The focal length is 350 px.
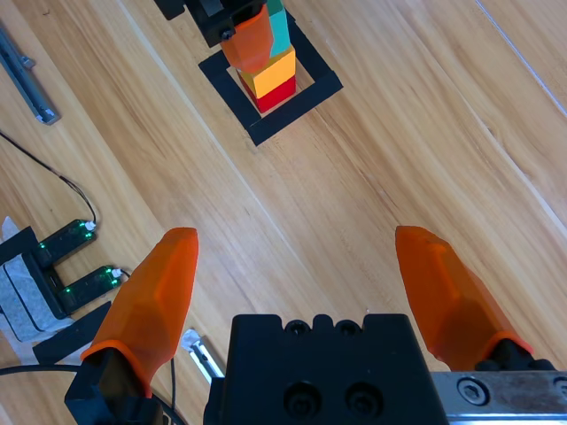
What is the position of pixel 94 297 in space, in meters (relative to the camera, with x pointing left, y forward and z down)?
(0.175, 0.319, 0.071)

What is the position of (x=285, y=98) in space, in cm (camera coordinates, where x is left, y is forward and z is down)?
(-0.2, 33.6, -11.8)

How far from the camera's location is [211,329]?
1.075 feet

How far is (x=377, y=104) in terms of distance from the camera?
33.3 cm

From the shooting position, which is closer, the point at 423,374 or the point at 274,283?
the point at 423,374

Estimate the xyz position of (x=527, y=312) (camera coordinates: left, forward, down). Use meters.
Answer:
(-0.225, 0.317, 0.085)

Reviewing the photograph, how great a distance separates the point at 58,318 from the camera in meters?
0.314

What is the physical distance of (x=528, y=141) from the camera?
0.324 m

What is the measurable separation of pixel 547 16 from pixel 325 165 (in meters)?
0.256

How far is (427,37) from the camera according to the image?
0.334m

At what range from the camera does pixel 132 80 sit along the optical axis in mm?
344

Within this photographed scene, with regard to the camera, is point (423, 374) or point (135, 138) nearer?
point (423, 374)

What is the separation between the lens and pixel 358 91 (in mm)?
334

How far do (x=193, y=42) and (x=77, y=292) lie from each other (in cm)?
26.6

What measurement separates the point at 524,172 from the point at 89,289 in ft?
1.384

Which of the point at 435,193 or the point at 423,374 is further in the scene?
the point at 435,193

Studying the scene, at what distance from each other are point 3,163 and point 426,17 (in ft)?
1.456

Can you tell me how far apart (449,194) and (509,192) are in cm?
5.6

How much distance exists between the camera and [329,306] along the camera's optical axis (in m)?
0.325

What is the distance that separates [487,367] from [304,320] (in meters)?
0.249

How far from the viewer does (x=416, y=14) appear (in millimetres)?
336
